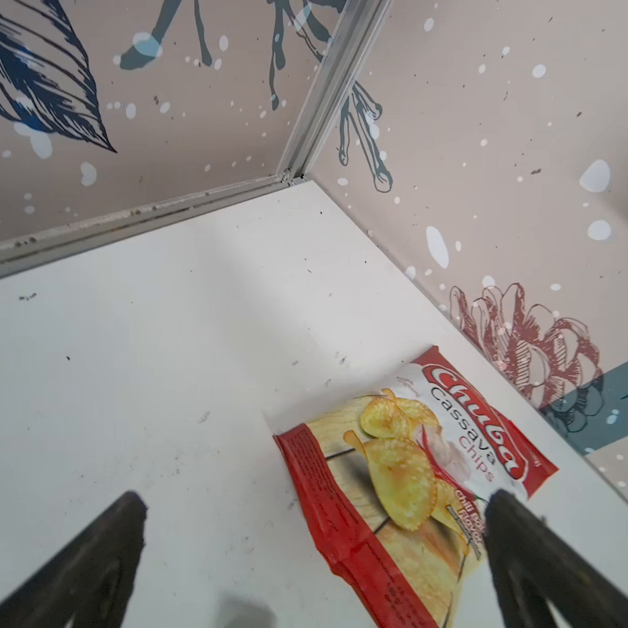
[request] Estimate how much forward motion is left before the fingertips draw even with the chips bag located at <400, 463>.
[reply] roughly 15 cm
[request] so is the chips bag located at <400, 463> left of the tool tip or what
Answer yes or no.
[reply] no
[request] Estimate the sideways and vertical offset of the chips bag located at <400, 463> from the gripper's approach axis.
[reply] right by 8 cm, down by 16 cm
